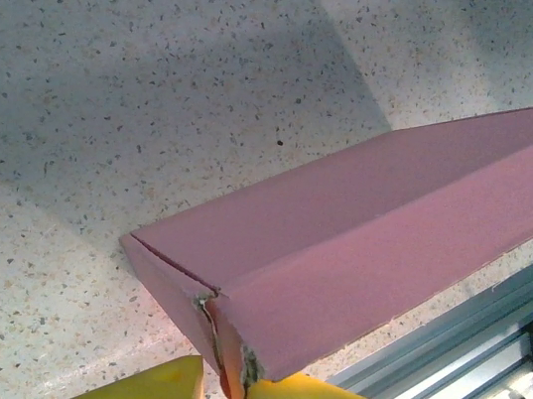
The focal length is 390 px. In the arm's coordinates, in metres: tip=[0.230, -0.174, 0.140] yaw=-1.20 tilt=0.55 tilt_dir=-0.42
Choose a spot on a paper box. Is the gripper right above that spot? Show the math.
Paper box: at (300, 261)
Where the gripper would land: (211, 367)
Error right in the picture ≈ 0.021 m
Error up in the picture ≈ 0.027 m
Picture right, in the arm's axes = (cos(yaw), sin(yaw)) = (cos(-1.20), sin(-1.20)) = (0.362, -0.932)
Picture up, in the arm's axes = (-sin(yaw), cos(yaw)) = (0.932, 0.362)
Move = error right × picture right + error up × picture up = 0.021 × (0.362, -0.932) + 0.027 × (0.932, 0.362) = (0.033, -0.010) m
New position = tip + move = (0.230, -0.174) + (0.033, -0.010) = (0.263, -0.184) m
Length of the move = √(0.033² + (-0.010)²) = 0.034 m
Lined up (within 0.02 m)? 0.034 ≥ 0.02, so no
